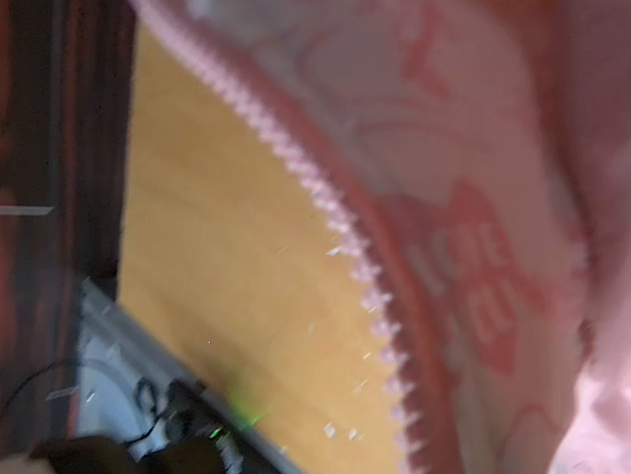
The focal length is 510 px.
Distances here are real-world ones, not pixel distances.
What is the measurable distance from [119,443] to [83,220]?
1.070ft

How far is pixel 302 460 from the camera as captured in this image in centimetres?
43.7

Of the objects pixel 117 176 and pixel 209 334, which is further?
pixel 117 176

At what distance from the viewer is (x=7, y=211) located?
657mm

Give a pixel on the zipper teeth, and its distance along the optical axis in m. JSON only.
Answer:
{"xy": [351, 228], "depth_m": 0.079}

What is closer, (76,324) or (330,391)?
(330,391)

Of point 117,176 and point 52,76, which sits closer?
point 52,76

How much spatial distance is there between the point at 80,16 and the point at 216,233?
28.0 centimetres

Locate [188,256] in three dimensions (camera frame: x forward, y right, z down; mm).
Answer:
(552, -115, 22)

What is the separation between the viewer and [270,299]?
46.0 cm

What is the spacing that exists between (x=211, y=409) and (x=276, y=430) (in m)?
0.093

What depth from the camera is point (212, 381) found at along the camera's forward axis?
0.534m

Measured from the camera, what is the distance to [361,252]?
3.15 inches

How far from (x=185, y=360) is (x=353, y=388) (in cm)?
24.2

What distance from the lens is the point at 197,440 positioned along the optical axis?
494 mm

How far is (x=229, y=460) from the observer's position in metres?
0.485

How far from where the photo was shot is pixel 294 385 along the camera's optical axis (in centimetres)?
43.9

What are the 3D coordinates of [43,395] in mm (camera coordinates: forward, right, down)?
(742, -328, 194)
